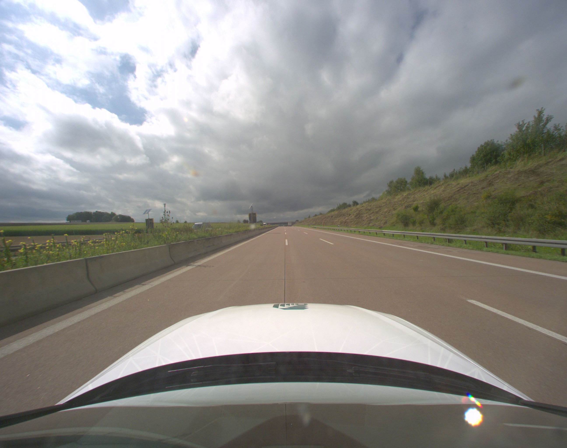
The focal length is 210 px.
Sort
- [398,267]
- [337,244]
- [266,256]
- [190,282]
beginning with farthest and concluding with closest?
1. [337,244]
2. [266,256]
3. [398,267]
4. [190,282]

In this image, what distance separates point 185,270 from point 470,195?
93.7 feet

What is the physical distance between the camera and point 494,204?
16.0m

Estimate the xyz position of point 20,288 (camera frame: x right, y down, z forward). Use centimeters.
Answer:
(-468, 114, 372)

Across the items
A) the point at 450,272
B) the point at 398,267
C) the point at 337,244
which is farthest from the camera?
the point at 337,244

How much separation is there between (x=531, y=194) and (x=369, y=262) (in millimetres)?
17974

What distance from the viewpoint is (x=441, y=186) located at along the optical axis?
1246 inches

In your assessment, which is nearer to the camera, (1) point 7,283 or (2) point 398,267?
(1) point 7,283

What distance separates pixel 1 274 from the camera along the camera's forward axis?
3.53m

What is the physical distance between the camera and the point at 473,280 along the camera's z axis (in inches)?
214

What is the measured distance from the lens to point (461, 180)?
2871 centimetres

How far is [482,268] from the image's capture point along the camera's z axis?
685 centimetres

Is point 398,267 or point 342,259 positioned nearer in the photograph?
point 398,267

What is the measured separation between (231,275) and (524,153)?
1372 inches

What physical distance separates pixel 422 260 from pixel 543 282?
3298 millimetres

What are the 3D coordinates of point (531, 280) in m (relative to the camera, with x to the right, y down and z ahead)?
(6.20, 1.45, 5.40)

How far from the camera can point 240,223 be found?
2622 cm

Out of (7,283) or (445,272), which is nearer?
(7,283)

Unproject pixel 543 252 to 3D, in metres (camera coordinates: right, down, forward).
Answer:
(11.22, 1.27, 9.30)

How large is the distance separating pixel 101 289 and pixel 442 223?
24.2 m

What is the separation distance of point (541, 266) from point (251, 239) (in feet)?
64.8

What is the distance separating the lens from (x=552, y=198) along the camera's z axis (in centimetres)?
1378

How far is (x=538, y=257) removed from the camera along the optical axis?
8.70 m
